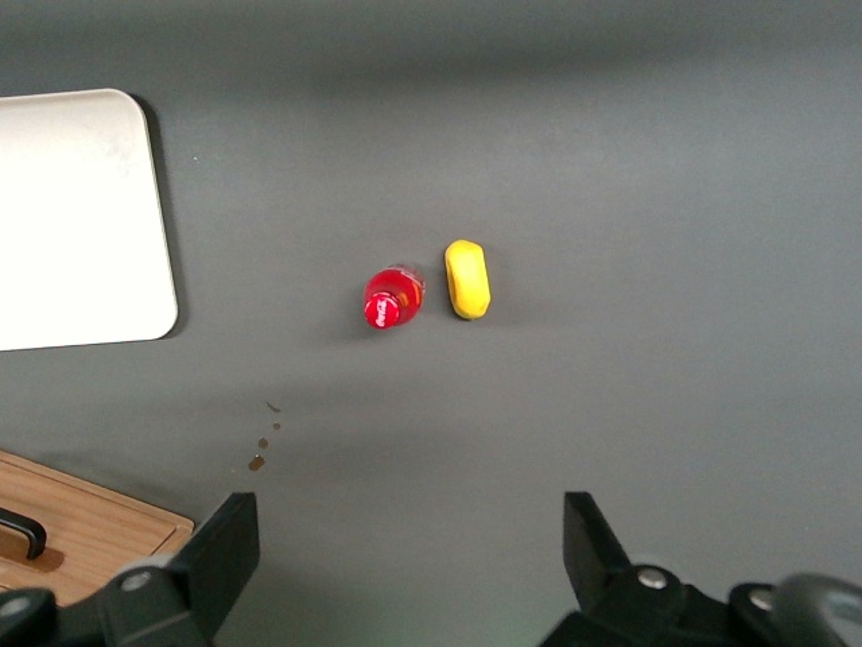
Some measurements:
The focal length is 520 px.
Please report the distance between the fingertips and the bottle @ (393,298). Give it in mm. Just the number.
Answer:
260
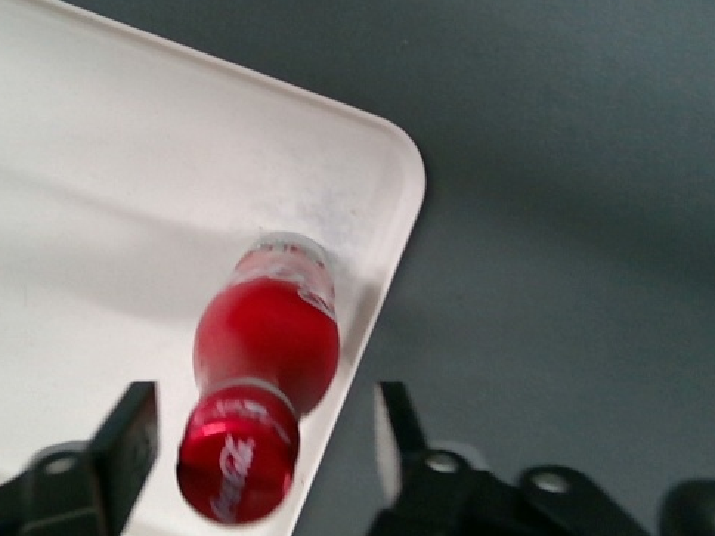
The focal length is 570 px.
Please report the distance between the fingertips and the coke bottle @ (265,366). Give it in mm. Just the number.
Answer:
14
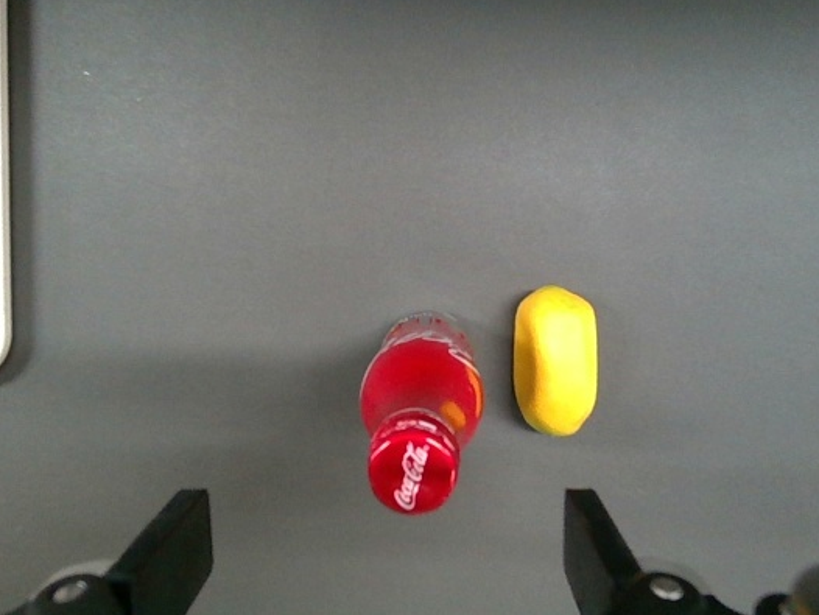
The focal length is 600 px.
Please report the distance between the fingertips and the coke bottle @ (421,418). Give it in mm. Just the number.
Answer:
37
